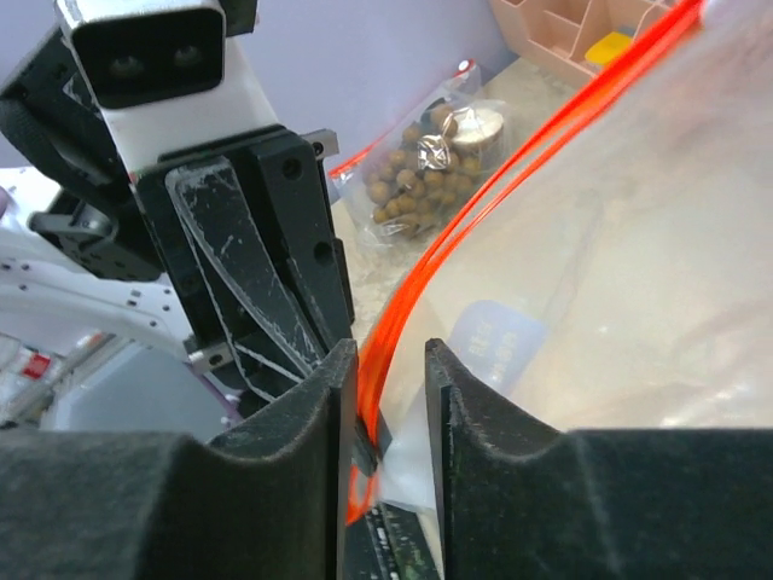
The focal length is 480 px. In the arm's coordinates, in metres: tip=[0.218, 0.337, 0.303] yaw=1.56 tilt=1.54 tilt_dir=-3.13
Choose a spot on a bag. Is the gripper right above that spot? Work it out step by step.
Bag: at (610, 278)
Where the gripper would land: (594, 515)
Error right in the picture ≈ 0.062 m
Error up in the picture ≈ 0.192 m
Picture right, in the arm's axes = (cos(yaw), sin(yaw)) = (cos(1.56), sin(1.56)) = (0.011, 1.000)
Picture up, in the arm's axes = (-sin(yaw), cos(yaw)) = (-1.000, 0.011)
Move = error right × picture right + error up × picture up = 0.062 × (0.011, 1.000) + 0.192 × (-1.000, 0.011) = (-0.191, 0.064) m
New position = tip + move = (0.218, 0.337) + (-0.191, 0.064) = (0.027, 0.401) m
Length of the move = √((-0.191)² + 0.064²) = 0.201 m
Lined up (within 0.02 m)? 0.201 ≥ 0.02, so no
